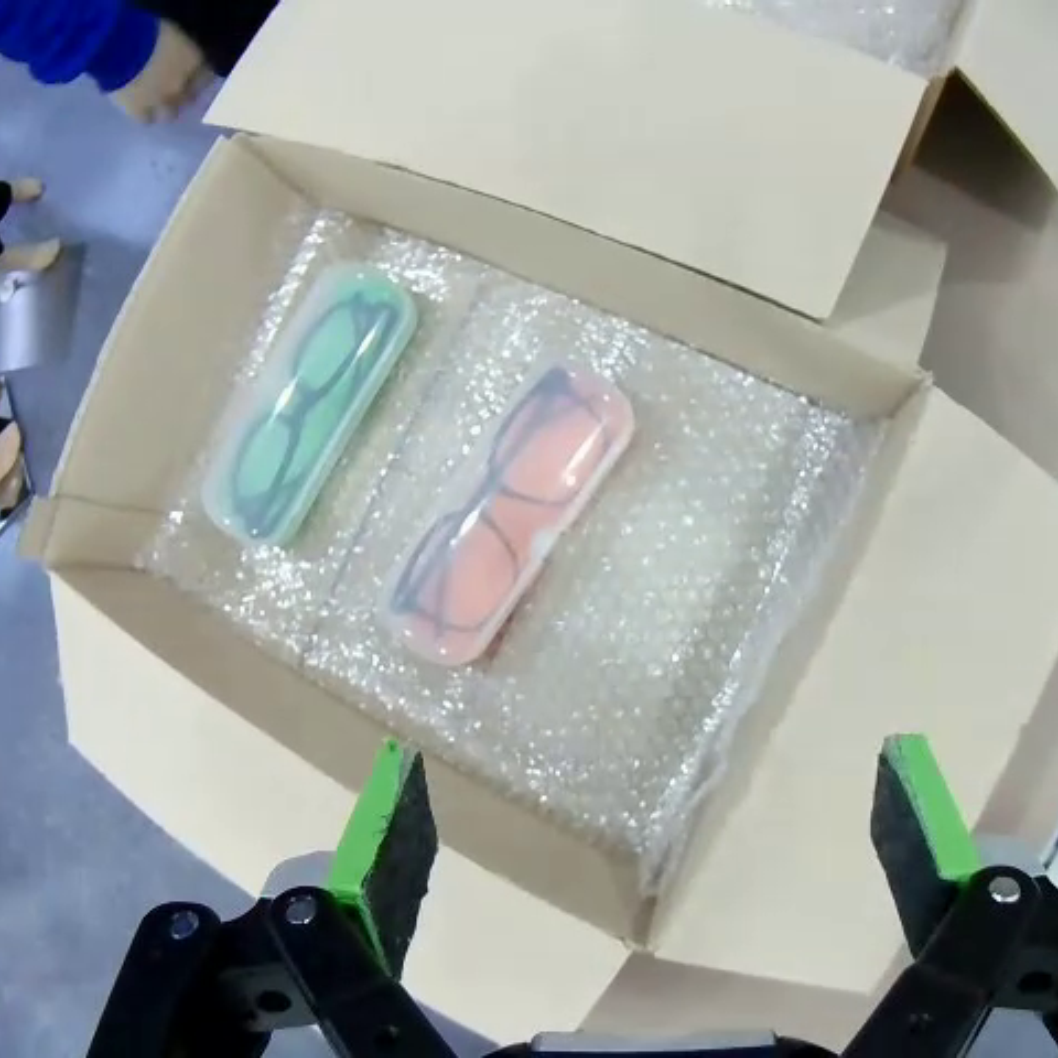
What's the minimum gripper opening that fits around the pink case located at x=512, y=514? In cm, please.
5.3 centimeters
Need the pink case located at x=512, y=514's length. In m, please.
0.174 meters
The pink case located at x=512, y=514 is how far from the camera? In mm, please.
409 millimeters
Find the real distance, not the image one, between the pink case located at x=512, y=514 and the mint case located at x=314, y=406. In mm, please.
133 millimeters
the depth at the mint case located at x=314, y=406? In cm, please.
42.4 centimeters
